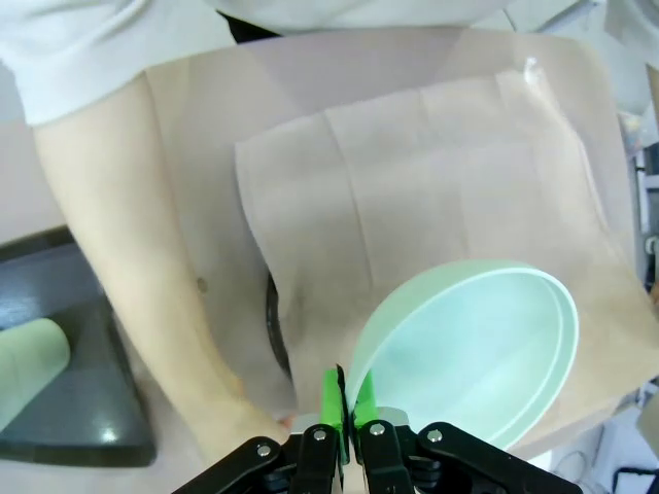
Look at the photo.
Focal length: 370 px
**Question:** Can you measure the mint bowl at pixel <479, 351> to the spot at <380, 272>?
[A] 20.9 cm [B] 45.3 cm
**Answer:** [A]

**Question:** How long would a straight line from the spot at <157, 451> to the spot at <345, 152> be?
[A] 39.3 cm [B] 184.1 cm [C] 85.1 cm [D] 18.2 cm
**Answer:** [A]

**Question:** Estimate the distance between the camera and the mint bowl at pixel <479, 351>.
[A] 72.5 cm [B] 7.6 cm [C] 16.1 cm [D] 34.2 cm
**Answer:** [C]

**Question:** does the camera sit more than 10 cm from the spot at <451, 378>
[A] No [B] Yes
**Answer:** [B]

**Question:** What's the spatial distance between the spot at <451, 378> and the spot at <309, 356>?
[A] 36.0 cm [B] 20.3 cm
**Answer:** [B]

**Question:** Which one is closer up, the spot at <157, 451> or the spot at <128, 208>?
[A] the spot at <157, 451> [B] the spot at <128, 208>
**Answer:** [B]

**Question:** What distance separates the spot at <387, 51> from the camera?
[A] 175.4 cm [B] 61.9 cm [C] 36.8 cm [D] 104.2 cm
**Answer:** [C]

